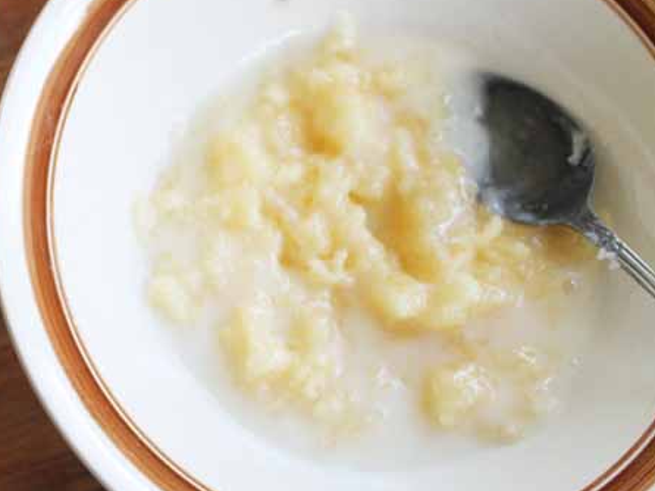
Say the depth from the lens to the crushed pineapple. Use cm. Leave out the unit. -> 42
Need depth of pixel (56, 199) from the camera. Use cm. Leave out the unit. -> 39
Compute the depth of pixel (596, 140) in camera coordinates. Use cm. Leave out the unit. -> 43
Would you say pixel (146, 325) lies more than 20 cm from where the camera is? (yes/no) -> yes
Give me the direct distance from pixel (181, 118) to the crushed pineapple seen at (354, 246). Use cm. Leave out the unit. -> 6
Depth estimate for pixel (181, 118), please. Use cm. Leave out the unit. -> 44
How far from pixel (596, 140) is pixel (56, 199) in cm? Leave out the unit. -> 16
